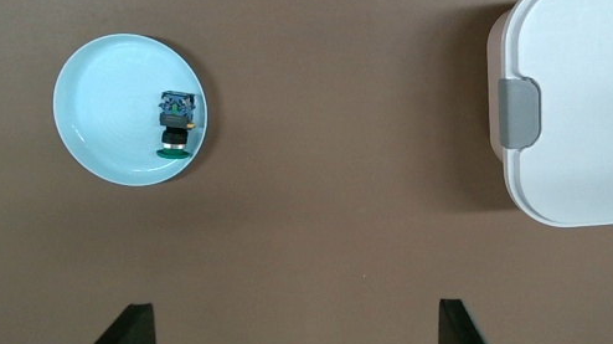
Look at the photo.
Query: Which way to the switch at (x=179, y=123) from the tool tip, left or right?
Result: Left
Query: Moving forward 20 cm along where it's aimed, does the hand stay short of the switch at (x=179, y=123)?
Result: Yes
